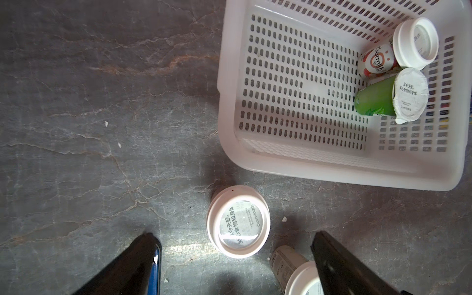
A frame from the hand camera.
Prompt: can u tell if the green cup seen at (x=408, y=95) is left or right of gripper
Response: Going by the photo, right.

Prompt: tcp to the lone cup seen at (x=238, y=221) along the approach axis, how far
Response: It's 68mm.

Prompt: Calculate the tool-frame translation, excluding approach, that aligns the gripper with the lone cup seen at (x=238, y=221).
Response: It's 4mm right and 66mm down.

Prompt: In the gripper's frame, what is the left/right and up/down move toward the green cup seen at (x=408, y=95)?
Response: Move the gripper 265mm right and 40mm up.

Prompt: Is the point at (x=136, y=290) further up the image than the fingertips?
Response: No.

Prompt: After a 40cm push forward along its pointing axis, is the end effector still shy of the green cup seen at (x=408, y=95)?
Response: no

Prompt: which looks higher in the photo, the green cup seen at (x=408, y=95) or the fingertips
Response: In the photo, the green cup seen at (x=408, y=95) appears higher than the fingertips.

